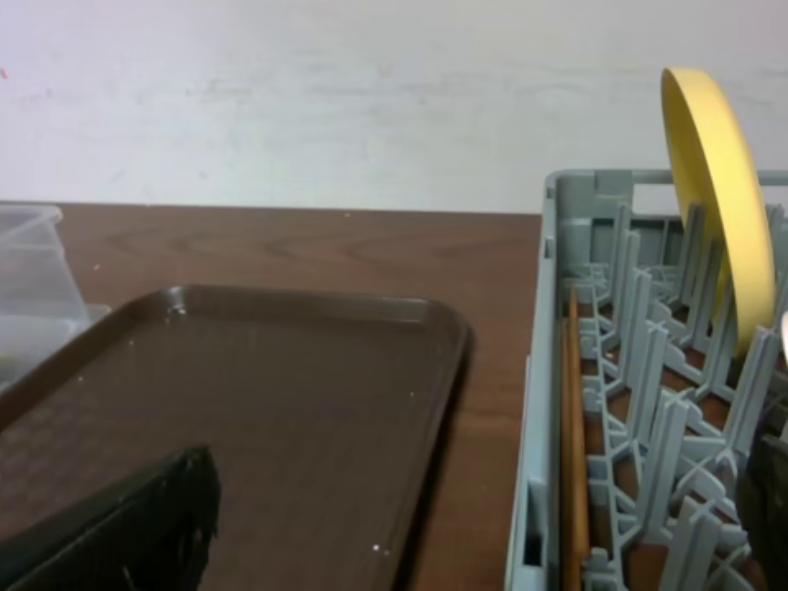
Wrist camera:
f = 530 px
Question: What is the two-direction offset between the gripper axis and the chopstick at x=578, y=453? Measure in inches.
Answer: right by 2.2 in, then down by 4.8 in

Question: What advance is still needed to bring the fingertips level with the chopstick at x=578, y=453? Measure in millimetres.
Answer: 149 mm

